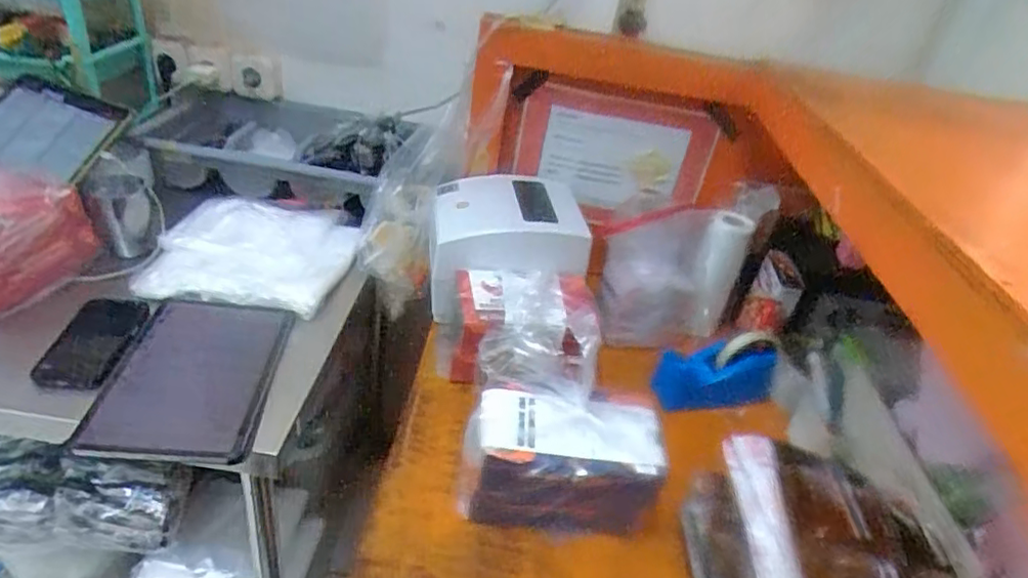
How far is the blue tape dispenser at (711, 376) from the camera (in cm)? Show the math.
Endpoints: (650, 388), (777, 360)
Actual size ≈ 18.0 cm
Size in the image = √((777 − 650)² + (388 − 360)²) = 130 px
Focal length ≈ 620 px
Depth = focal length × actual size ÷ size in the image = 620 × 18.0 ÷ 130 = 85.8 cm
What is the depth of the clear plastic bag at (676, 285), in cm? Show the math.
Endpoints: (601, 277), (738, 277)
Actual size ≈ 20.0 cm
Size in the image = 738 − 601 = 137 px
Depth = focal length × actual size ÷ size in the image = 620 × 20.0 ÷ 137 = 90.5 cm
